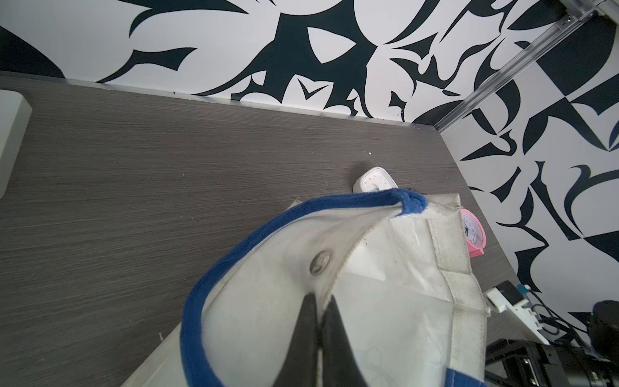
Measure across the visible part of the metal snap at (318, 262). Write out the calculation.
Actual size ≈ 1.4 cm
Edge pixels: (311, 273), (328, 249)
Size in pixels = √((328 - 311)² + (273 - 249)²) = 29 px
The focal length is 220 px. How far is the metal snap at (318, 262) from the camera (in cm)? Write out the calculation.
Depth = focal length × actual size / size in pixels = 220 × 1.4 / 29 = 10.6 cm
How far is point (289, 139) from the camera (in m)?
0.496
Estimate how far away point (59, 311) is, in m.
0.240
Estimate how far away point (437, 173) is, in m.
0.694
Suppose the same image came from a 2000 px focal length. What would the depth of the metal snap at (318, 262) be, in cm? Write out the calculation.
Depth = focal length × actual size / size in pixels = 2000 × 1.4 / 29 = 96.6 cm
